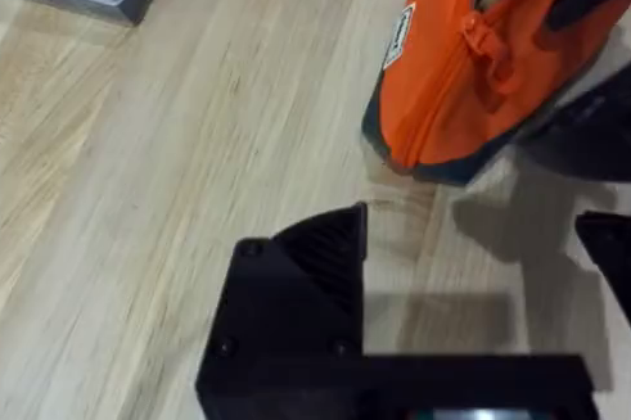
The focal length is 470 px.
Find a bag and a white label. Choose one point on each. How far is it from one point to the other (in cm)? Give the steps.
Bag: at (478, 64), depth ≈ 21.1 cm
White label: at (404, 23), depth ≈ 24.0 cm
Gap in the image plane ≈ 4.3 cm
Depth gap = 24.0 − 21.1 = 2.9 cm
Distance = √(gap in the image plane² + depth gap²) = √(4.3² + 2.9²) = 5.2 cm
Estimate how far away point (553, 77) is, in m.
0.236
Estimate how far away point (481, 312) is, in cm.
27.2
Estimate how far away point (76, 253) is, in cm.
28.8
